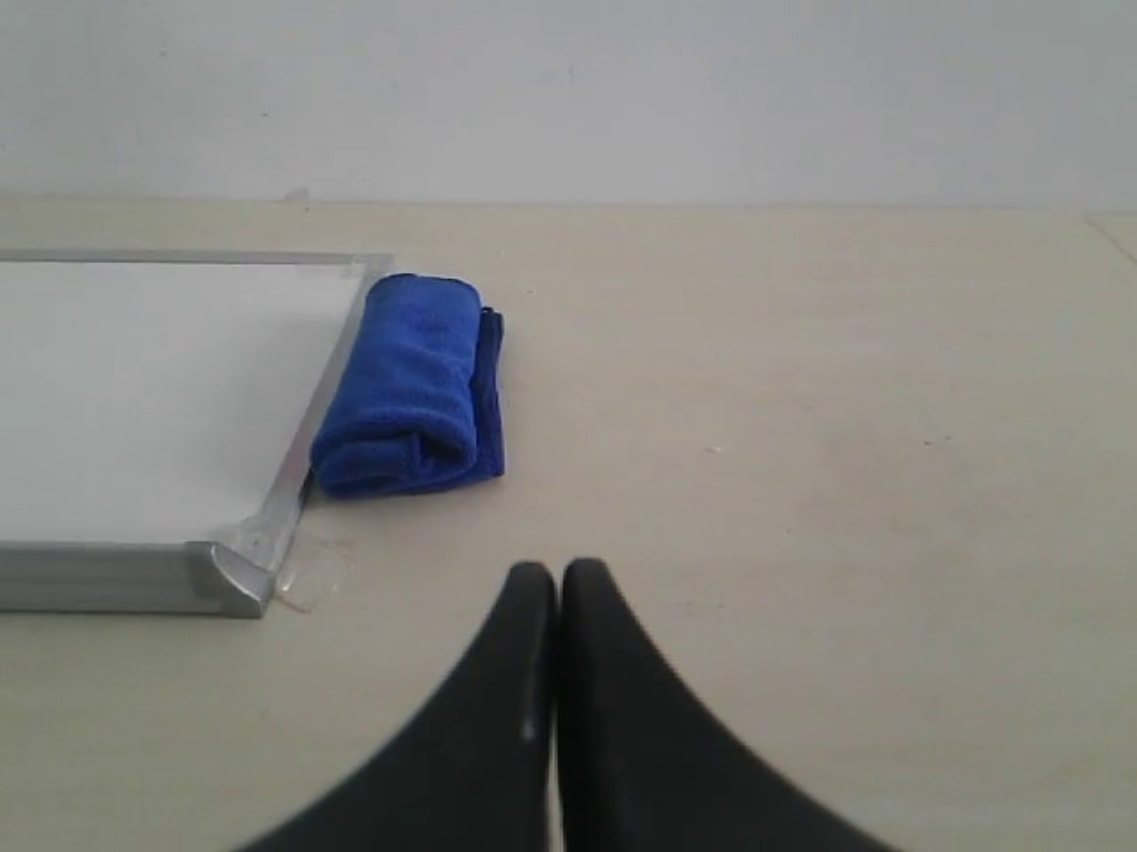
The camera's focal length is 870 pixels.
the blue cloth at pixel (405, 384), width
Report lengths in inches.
3.1 inches.
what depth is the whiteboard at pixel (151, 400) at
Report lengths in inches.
18.0 inches.
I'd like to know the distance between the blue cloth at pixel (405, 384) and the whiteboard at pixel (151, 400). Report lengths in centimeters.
14.9 centimeters.
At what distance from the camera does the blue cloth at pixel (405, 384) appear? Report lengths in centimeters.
40.6 centimeters.
